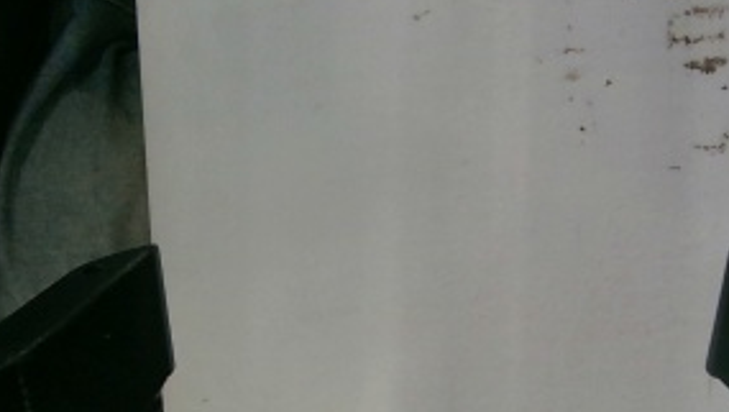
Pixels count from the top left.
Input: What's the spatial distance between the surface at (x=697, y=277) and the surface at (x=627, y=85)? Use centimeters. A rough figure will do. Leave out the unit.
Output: 9
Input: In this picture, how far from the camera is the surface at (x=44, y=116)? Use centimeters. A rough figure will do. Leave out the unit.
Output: 34
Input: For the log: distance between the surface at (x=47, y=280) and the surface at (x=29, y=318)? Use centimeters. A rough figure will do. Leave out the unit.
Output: 30
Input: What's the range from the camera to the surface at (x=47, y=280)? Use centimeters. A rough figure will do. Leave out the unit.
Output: 33
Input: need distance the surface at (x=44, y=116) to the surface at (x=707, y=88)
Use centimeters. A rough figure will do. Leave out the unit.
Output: 35
